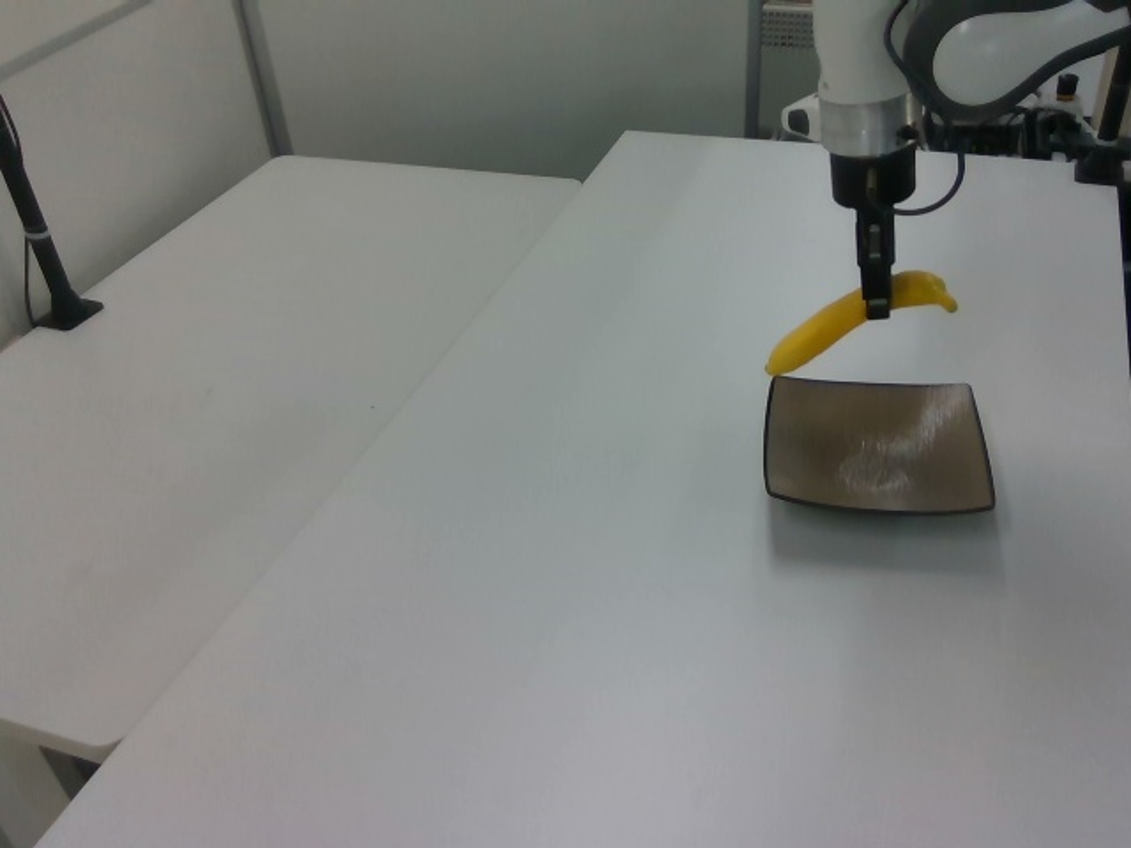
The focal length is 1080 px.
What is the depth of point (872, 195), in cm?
97.4
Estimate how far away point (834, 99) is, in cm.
93.5
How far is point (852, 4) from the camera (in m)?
0.876
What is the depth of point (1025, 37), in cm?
78.2
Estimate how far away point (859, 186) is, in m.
0.974
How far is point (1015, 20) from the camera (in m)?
0.779
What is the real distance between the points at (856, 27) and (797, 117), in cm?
12.8
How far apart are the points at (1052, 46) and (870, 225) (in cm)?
23.9
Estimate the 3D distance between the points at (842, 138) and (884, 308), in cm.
18.4
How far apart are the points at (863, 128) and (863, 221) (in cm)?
9.4
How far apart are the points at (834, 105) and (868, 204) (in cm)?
9.8
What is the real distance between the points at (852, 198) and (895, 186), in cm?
3.8
